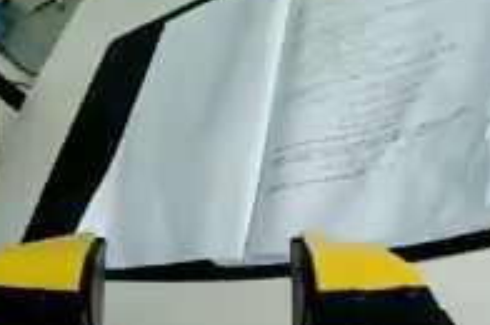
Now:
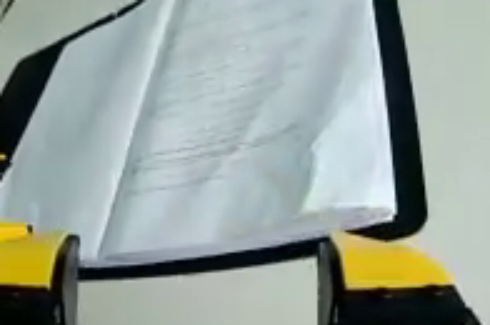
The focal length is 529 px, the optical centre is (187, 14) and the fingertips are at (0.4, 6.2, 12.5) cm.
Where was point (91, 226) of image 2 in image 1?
[231, 222]
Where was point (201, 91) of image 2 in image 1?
[345, 74]
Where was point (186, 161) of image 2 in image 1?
[342, 149]
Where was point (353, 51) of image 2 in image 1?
out of view
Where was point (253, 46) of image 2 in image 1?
[397, 25]
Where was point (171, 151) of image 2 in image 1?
[322, 139]
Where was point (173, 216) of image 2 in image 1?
[336, 209]
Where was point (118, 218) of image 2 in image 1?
[266, 213]
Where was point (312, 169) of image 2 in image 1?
out of view
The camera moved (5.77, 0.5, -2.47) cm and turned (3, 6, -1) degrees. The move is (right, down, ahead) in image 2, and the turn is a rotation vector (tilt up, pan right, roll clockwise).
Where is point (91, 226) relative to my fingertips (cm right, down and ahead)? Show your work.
Match in image 1: (231, 222)
Lens distortion: too large to triangulate
Depth by eye: about 33.3 cm
Right of the camera: about -6.5 cm
Down from the camera: about 14.3 cm
From the fingertips = (right, down, depth) - fingertips = (-6.5, 14.3, 33.3) - (0.4, 6.2, 12.5) = (-6.9, 8.1, 20.8) cm
Would closing now pinch that exact spot? no
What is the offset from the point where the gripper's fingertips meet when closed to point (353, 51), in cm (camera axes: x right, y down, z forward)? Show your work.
Match in image 1: out of view, so can't triangulate
Depth by eye: about 30.5 cm
Right of the camera: about 9.9 cm
Down from the camera: about 2.2 cm
From the fingertips = (right, down, depth) - fingertips = (9.9, 2.2, 30.5) - (0.4, 6.2, 12.5) = (9.5, -4.0, 18.0) cm
Would closing now pinch that exact spot? no
